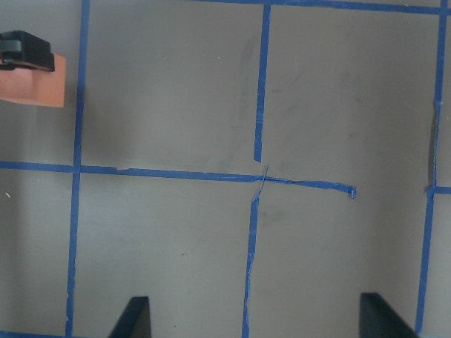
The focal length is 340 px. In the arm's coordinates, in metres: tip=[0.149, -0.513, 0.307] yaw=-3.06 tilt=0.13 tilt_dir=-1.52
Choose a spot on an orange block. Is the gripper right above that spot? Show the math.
Orange block: at (20, 85)
Spot straight below the gripper: (237, 228)
Error right in the picture ~ -0.226 m
Error up in the picture ~ 0.165 m
Picture right, in the arm's axes = (cos(yaw), sin(yaw)) = (cos(-3.06), sin(-3.06)) = (-0.997, -0.082)
Picture up, in the arm's axes = (-sin(yaw), cos(yaw)) = (0.082, -0.997)
Move = error right * picture right + error up * picture up = -0.226 * (-0.997, -0.082) + 0.165 * (0.082, -0.997) = (0.239, -0.146) m
Goal = tip + move = (0.149, -0.513) + (0.239, -0.146) = (0.388, -0.659) m
Length of the move = sqrt(0.239**2 + (-0.146)**2) = 0.280 m
Lined up (within 0.02 m)? 0.280 >= 0.02, so no
